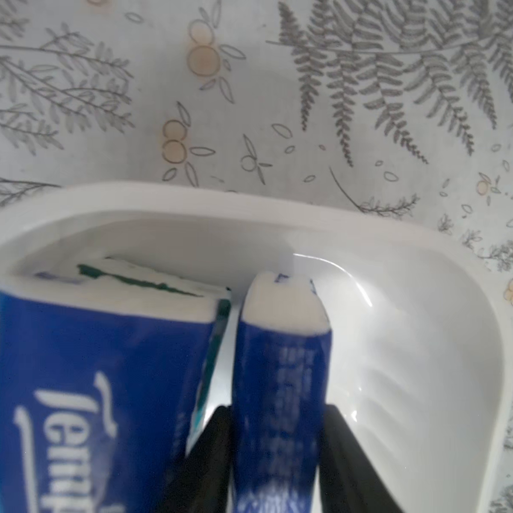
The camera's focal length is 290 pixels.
Robot hand: nearer to the neighbour packet near column 99, row 355 or to the dark blue packet near column 281, row 355? Answer in JSON. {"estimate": "dark blue packet"}
